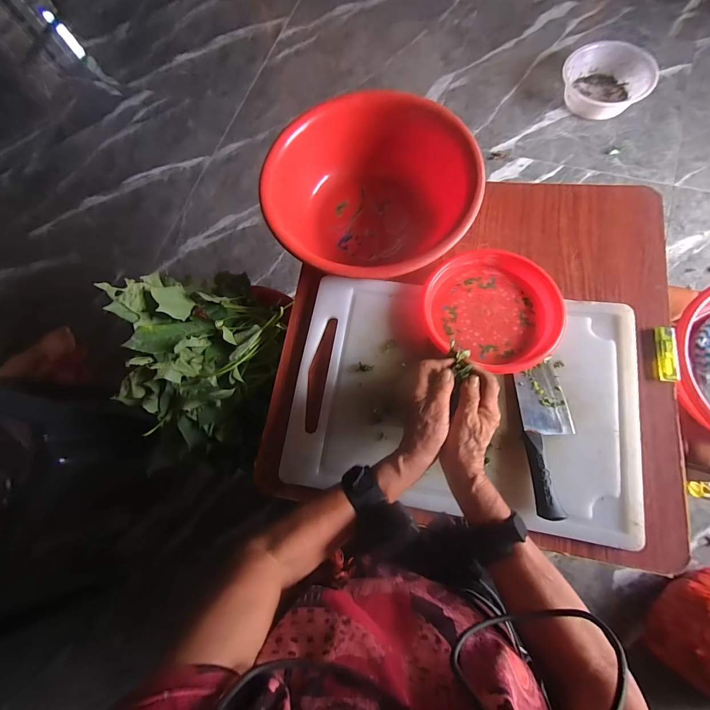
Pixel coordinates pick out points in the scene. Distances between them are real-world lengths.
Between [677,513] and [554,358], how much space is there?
0.796 ft

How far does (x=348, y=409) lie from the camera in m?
0.494

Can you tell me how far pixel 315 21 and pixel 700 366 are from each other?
1748 millimetres

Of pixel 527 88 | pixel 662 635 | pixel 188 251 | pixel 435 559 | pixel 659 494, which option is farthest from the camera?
pixel 527 88

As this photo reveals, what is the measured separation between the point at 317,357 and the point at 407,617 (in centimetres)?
33.9

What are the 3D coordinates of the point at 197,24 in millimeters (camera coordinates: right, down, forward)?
(-666, -1396, 1410)

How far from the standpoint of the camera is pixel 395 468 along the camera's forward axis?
363mm

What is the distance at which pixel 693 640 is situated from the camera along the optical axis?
2.314 ft

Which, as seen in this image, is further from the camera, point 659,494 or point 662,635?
point 662,635

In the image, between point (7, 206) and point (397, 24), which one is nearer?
point (7, 206)

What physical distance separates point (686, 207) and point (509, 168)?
54.8 cm

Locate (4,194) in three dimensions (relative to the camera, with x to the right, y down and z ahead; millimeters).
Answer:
(-1135, -520, 1081)

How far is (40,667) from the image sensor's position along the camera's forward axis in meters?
0.793

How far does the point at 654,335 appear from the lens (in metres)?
0.489

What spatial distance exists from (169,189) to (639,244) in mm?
1333

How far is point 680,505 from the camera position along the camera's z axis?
17.06 inches

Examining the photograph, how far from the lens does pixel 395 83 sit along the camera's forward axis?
123.2cm

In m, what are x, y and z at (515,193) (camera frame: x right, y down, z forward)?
(0.276, -0.278, 0.576)

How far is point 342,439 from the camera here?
482mm

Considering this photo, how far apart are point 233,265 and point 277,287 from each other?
154 mm

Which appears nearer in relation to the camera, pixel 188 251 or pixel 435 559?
pixel 435 559

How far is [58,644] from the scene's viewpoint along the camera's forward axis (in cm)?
81.3

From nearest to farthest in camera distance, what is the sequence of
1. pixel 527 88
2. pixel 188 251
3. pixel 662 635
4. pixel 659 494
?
pixel 659 494 → pixel 662 635 → pixel 188 251 → pixel 527 88
